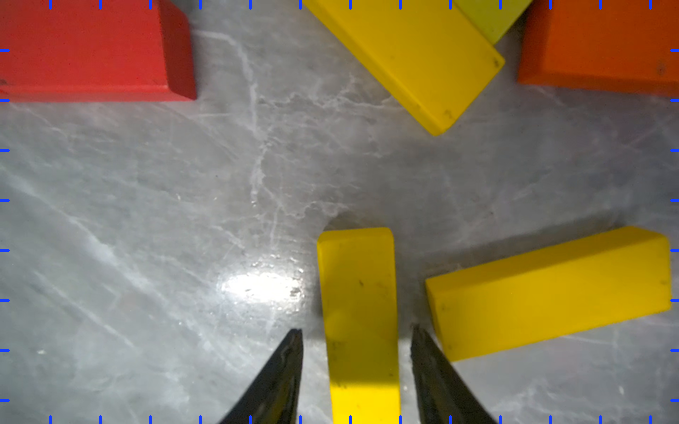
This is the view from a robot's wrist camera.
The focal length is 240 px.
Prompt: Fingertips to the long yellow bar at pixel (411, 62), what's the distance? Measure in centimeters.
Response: 10.0 centimeters

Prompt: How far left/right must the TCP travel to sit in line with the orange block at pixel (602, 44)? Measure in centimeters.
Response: right by 8.4 centimeters

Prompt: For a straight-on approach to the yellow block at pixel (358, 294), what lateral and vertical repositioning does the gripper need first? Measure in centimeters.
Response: right by 0.4 centimeters and up by 1.7 centimeters

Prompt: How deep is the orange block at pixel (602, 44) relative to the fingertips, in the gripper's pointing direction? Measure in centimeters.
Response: 3.2 centimeters

